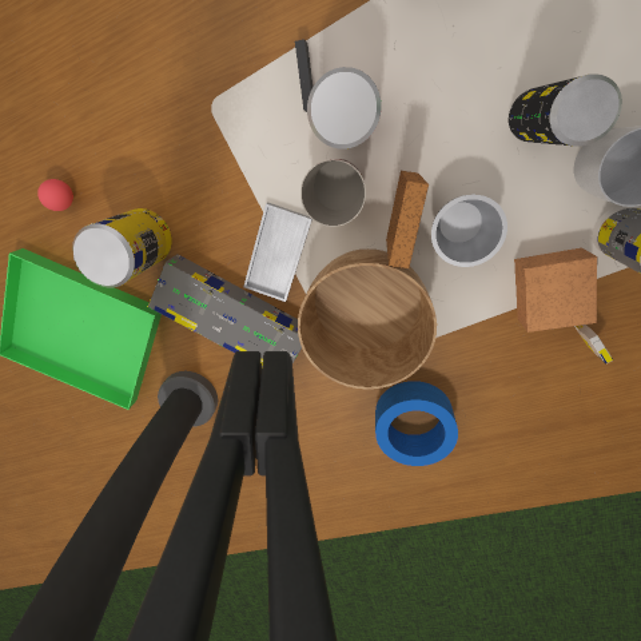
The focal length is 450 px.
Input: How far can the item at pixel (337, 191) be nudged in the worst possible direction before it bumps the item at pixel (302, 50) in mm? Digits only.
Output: 55
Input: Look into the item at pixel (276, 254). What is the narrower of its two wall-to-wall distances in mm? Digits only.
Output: 53
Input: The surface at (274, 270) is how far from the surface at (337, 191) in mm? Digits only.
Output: 130
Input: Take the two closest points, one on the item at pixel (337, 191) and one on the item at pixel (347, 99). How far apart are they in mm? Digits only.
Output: 12
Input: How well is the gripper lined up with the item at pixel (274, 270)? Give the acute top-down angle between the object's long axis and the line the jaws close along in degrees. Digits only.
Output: 73
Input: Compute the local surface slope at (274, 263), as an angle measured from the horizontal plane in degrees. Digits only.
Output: 0
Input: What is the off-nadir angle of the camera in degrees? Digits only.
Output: 24
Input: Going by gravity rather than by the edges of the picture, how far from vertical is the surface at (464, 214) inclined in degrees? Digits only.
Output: 90
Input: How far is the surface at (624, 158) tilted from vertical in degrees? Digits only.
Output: 90
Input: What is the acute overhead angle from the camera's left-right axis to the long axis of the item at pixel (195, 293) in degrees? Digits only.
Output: 29
